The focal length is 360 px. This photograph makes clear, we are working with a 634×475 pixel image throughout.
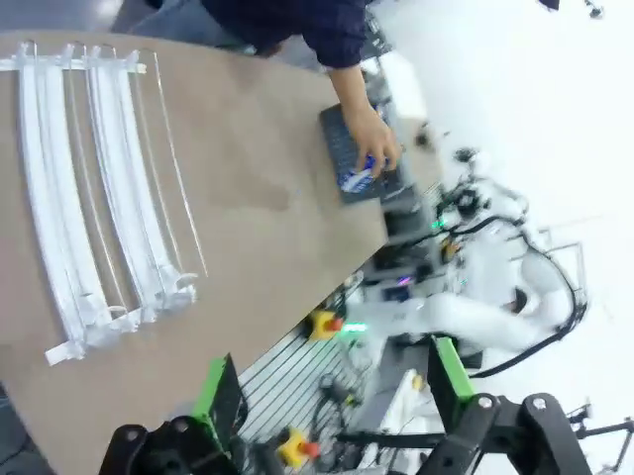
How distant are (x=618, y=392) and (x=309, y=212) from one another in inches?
130.52

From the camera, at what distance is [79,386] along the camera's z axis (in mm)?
335

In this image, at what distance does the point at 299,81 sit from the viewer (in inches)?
35.60

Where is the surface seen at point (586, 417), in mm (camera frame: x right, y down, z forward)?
(538, 330, 539)

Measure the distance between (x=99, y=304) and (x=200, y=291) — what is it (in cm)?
18.0

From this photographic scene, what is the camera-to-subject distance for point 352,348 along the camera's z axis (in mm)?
1148

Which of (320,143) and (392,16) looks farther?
(392,16)

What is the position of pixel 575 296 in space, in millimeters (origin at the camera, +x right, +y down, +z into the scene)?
(676, 109, 797)

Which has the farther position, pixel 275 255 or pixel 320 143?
pixel 320 143

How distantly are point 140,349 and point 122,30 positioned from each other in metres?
1.788

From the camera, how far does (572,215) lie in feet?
11.411

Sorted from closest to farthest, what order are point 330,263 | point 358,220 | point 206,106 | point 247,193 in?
point 206,106 < point 247,193 < point 330,263 < point 358,220

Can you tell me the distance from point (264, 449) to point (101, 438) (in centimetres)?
44.9

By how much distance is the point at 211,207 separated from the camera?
1.908ft

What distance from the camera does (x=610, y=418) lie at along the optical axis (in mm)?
2074

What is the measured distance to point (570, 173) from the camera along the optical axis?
11.091 ft

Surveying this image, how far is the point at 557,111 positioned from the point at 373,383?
3.837m

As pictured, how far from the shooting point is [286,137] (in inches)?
31.98

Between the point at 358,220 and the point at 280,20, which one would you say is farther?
the point at 358,220

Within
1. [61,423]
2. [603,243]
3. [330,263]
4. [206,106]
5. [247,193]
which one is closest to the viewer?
[61,423]

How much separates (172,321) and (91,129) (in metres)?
0.295

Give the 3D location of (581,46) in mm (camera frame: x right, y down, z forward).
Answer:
(3015, -2458, 2868)

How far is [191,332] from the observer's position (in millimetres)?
506
